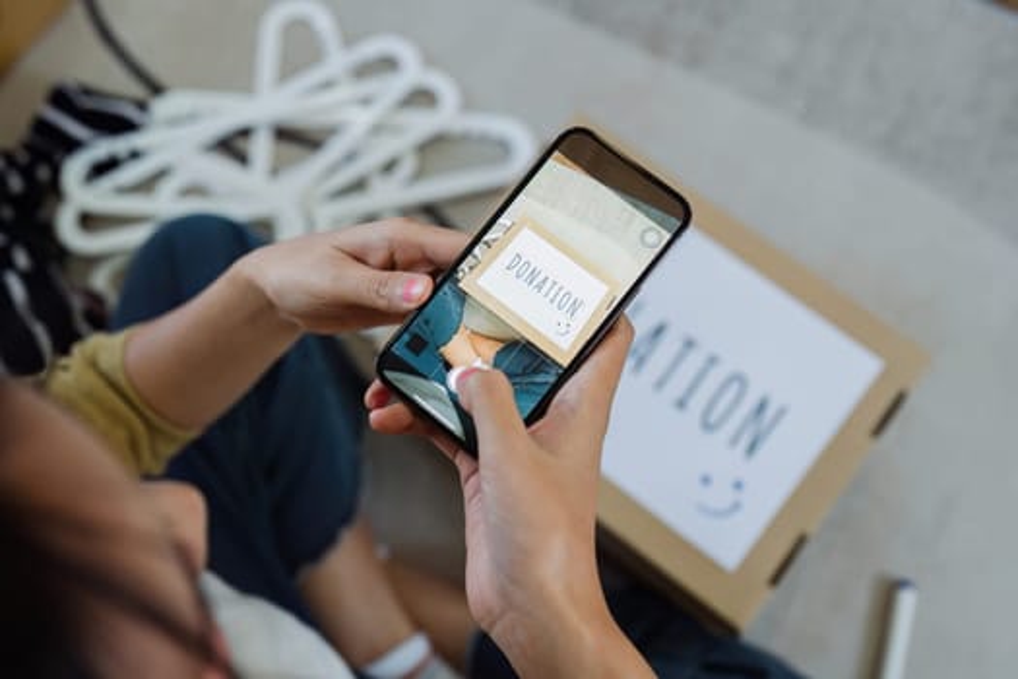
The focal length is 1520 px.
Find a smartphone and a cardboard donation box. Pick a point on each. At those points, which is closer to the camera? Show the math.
Smartphone: pixel (536, 280), depth ≈ 65.6 cm
Cardboard donation box: pixel (739, 414), depth ≈ 89.2 cm
Compare the depths: 65.6 < 89.2
Closer to the camera: smartphone
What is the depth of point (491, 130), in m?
1.08
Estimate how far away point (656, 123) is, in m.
1.08
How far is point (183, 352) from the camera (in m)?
0.75
